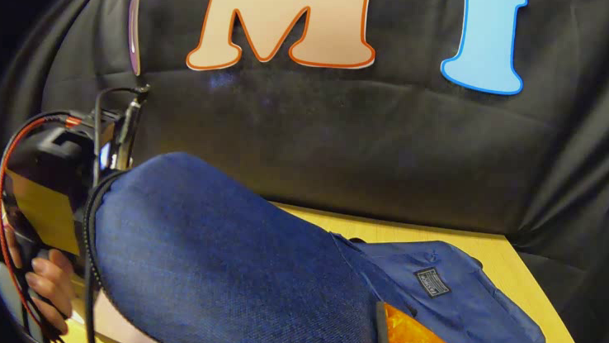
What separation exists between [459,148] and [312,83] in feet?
1.072

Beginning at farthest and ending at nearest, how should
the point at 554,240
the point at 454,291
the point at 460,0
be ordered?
the point at 554,240 > the point at 460,0 > the point at 454,291

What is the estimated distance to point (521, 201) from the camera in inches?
17.96

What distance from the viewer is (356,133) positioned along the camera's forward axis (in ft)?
1.667

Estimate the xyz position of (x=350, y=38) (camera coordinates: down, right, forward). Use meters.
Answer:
(-0.289, 0.069, 0.442)

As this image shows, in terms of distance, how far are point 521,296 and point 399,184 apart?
1.172 feet

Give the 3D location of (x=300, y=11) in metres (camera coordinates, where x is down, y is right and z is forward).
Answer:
(-0.355, -0.033, 0.433)

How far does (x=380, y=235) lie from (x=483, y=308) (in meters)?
0.301

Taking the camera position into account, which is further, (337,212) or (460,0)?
(337,212)

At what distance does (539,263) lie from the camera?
0.484 m

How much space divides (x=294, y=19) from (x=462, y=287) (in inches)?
23.20

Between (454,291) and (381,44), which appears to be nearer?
(454,291)

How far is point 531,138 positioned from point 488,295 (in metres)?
0.402

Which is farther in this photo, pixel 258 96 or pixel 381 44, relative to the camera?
pixel 258 96

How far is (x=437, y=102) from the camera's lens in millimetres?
443

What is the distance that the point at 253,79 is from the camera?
0.520m

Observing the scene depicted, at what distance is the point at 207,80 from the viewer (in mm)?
545

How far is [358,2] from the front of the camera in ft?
1.334

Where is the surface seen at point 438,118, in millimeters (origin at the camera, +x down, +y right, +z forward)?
(-122, 251, 453)

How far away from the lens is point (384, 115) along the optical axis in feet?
1.575

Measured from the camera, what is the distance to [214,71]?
0.533m

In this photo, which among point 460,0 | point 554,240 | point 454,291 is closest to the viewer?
point 454,291

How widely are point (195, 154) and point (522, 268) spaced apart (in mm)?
819
